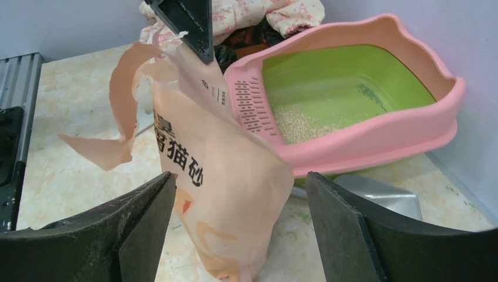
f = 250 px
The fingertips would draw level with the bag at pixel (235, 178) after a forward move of 2.2 cm.
